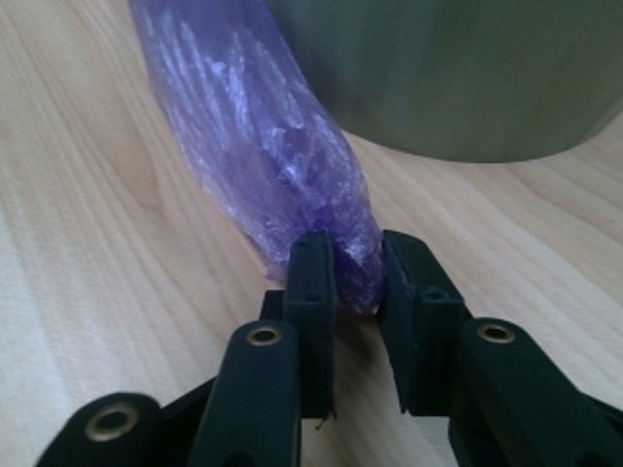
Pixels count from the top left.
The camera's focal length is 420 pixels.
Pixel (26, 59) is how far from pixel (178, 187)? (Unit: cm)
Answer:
9.6
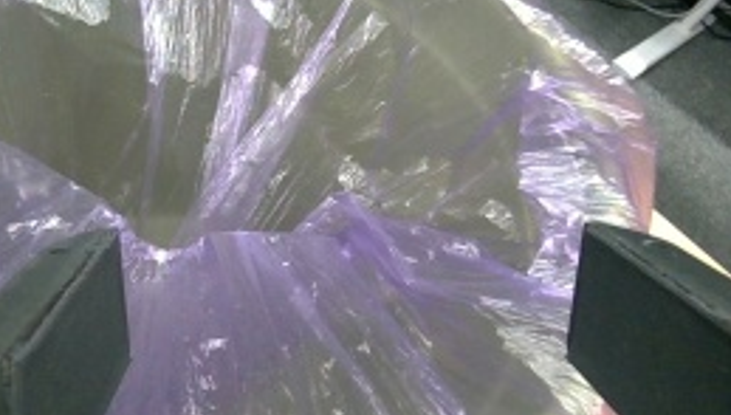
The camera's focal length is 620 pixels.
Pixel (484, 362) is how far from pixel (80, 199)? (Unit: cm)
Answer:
10.4
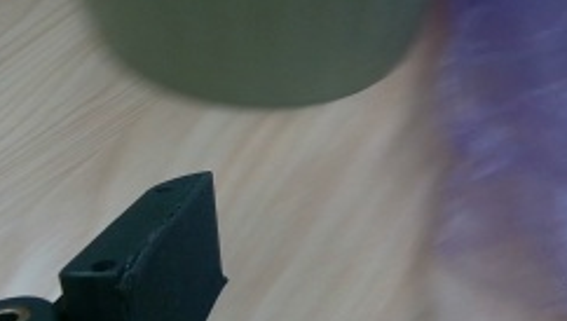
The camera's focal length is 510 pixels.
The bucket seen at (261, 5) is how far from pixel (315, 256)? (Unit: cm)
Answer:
8.7
